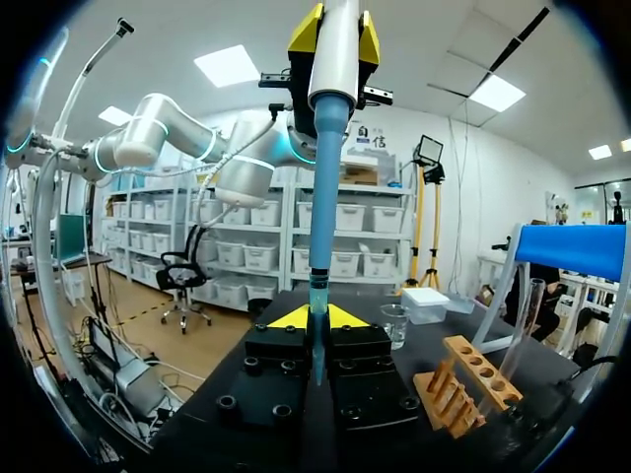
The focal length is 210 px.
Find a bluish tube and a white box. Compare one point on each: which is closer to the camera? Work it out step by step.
Bluish tube: pixel (331, 105), depth ~ 8.1 cm
White box: pixel (388, 217), depth ~ 180.2 cm
Compare the depths: 8.1 < 180.2
Answer: bluish tube
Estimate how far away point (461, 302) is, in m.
0.507
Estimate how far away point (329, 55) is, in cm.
7.7
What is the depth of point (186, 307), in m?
1.661
